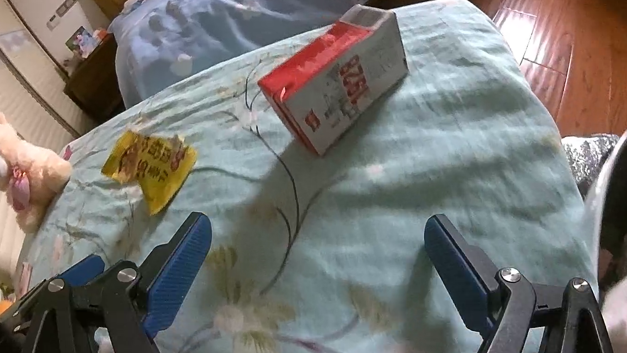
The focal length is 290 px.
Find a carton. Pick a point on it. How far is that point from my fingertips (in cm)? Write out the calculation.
Where the fingertips would meet: pixel (317, 214), depth ~ 12.9 cm
Carton: pixel (340, 82), depth ~ 15.0 cm
Forward = object depth - fingertip depth = 15.0 - 12.9 = 2.1 cm
Right of the fingertips ~ 1.2 cm
Down from the fingertips ~ -6.5 cm
Distance = sqrt(forward**2 + right**2 + down**2) = sqrt(2.1**2 + 1.2**2 + (-6.5)**2) = 6.9 cm
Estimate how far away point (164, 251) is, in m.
0.08
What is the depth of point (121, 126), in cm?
34.2
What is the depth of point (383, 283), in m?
0.11
